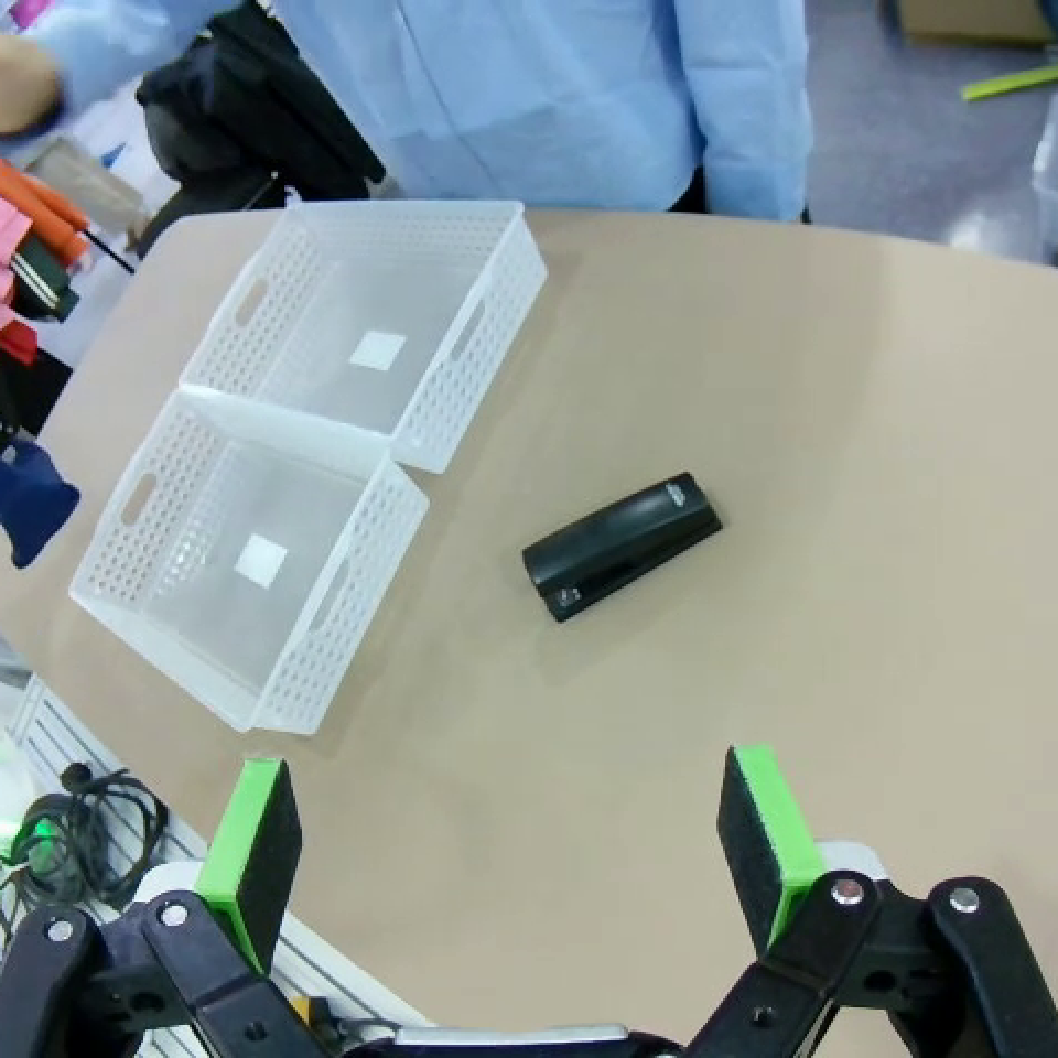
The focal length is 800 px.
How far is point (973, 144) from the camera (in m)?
1.472
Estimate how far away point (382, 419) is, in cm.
64.5
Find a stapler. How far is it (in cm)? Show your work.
Position in the image: (622, 545)
Opposite edges: (536, 589), (703, 492)
Span in pixels = √((703 - 536)² + (589 - 492)²) = 193 px
Actual span ≈ 11.3 cm
Distance from the camera = focal length · actual span / span in pixels = 800 · 11.3 / 193 = 46.8 cm
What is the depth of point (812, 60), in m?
1.809
